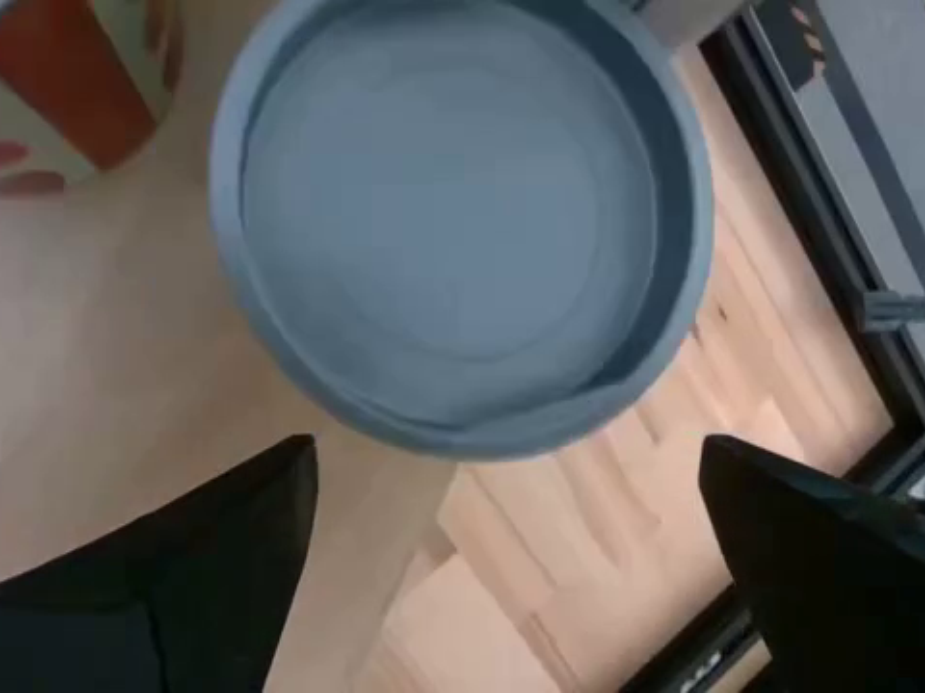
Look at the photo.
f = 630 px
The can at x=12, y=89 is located 4 inches from the end effector's fingertips.
